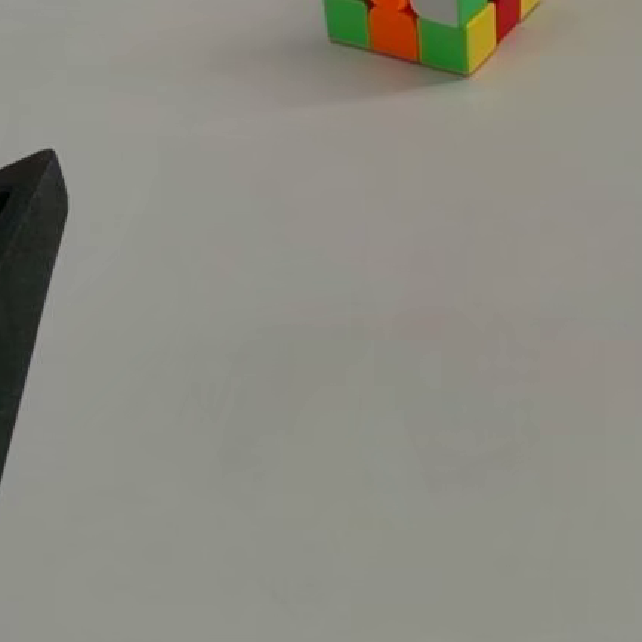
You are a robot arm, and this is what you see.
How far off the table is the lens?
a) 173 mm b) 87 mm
a) 173 mm

